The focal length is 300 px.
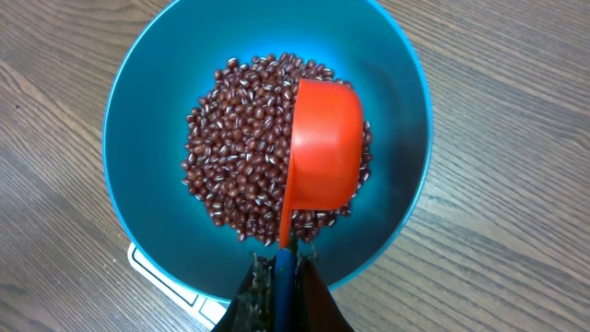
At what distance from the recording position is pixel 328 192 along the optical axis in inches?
5.00

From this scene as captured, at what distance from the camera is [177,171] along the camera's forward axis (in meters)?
0.200

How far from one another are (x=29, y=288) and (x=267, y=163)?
10.96 inches

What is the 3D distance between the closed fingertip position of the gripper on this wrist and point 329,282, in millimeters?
47

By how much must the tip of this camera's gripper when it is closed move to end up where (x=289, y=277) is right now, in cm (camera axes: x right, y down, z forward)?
(-0.1, -0.5, -1.6)

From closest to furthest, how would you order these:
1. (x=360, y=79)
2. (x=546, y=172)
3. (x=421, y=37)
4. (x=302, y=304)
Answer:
(x=302, y=304) → (x=360, y=79) → (x=546, y=172) → (x=421, y=37)

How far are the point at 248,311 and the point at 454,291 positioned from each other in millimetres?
208

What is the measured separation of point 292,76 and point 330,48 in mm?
30

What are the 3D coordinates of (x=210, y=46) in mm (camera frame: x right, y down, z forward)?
(-53, -76, 191)

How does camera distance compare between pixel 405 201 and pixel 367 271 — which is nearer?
pixel 405 201

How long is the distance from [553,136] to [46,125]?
44.1 cm

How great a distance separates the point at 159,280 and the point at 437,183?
23.1 cm

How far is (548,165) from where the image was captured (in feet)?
0.690

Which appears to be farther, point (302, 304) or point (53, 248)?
point (53, 248)

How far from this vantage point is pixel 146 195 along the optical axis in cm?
17.3

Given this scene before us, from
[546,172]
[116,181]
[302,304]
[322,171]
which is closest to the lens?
[302,304]

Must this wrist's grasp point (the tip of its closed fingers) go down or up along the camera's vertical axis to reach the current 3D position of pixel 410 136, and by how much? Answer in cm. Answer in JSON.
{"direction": "up", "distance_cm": 4.8}

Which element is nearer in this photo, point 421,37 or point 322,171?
point 322,171

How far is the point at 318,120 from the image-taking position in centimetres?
12.1

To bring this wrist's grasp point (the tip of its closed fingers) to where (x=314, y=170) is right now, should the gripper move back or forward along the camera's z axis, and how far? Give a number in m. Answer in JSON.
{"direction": "forward", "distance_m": 0.027}

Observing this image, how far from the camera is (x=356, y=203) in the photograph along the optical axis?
0.186 meters

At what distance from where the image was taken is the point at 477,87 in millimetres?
225

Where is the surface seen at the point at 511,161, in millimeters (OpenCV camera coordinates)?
(158, -2, 215)

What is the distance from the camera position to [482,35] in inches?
8.96

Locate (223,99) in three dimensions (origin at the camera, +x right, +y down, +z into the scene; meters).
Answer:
(-0.047, -0.044, 0.203)

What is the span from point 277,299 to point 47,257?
0.320 metres

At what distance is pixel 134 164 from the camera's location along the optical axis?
0.567 ft
